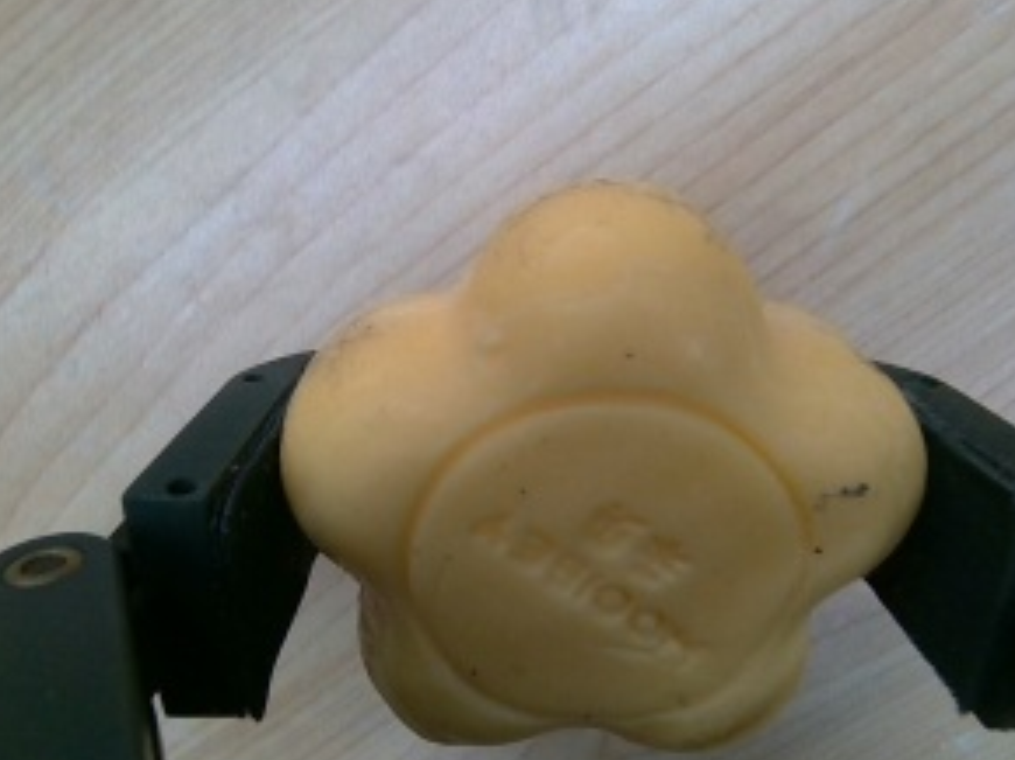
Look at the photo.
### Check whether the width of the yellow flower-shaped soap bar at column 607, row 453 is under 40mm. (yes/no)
no

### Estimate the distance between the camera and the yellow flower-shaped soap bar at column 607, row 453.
about 59mm

